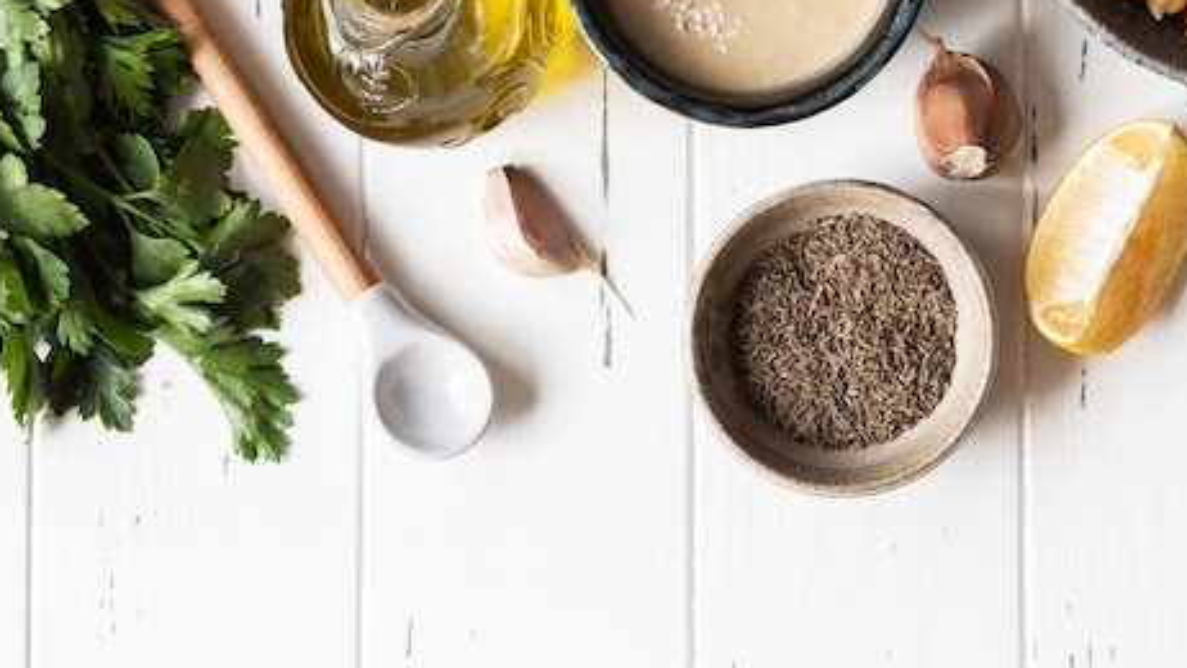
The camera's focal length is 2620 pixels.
how far is the lemon half @ <1113, 237> from the white ceramic spoon @ <391, 330> in real life
Reply in plain English.
The distance separating the white ceramic spoon @ <391, 330> and the lemon half @ <1113, 237> is roughly 0.186 m.

How far from the camera would you say the lemon half @ <1113, 237> is? Reply in plain English.
In this image, the depth of the lemon half @ <1113, 237> is roughly 0.658 m.

Based on this photo, what's the distance between the garlic clove @ <964, 114> and the spot at pixel <512, 57>? Reply in plain English.
The spot at pixel <512, 57> lies at a distance from the garlic clove @ <964, 114> of about 0.114 m.

how far apart the dark bowl of cumin @ <841, 337> and the glass olive oil bottle @ <420, 6>
Reply in plain English.
The dark bowl of cumin @ <841, 337> and the glass olive oil bottle @ <420, 6> sit about 0.138 m from each other.

From where this photo was taken, how far away is the garlic clove @ <964, 114>? Reply in plain English.
The distance between the lens and the garlic clove @ <964, 114> is 0.657 m.

Q: distance between the spot at pixel <399, 445> and the spot at pixel <34, 330>? Reply in plain English.
As the crow flies, the spot at pixel <399, 445> to the spot at pixel <34, 330> is 0.098 m.

